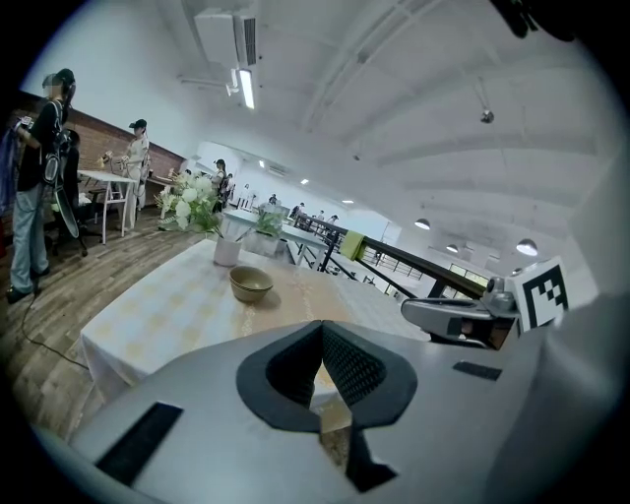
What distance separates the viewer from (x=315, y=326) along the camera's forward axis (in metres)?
0.097

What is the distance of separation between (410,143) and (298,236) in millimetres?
3508

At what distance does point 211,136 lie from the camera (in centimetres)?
285.3

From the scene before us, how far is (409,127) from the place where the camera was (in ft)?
7.456

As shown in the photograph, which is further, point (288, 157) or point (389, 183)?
point (389, 183)

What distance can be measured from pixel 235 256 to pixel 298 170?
4.020m

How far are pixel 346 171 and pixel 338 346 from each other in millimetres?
4636

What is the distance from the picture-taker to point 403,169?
3.663m

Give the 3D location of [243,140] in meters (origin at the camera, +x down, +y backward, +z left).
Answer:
(-2.901, -3.146, 1.952)

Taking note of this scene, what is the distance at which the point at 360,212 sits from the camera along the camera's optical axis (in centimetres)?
524.3

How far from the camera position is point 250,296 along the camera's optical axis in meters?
0.316

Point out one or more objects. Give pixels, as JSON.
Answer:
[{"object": "olive-brown ceramic bowls", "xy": [251, 284]}]

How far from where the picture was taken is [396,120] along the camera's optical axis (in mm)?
2261

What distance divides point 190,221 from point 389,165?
16.004ft

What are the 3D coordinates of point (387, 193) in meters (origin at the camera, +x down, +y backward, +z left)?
(-1.845, -4.392, -2.251)

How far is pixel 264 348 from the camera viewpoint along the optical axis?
2.68 inches

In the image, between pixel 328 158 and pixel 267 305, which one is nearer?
pixel 267 305

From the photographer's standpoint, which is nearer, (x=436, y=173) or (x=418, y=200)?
(x=436, y=173)
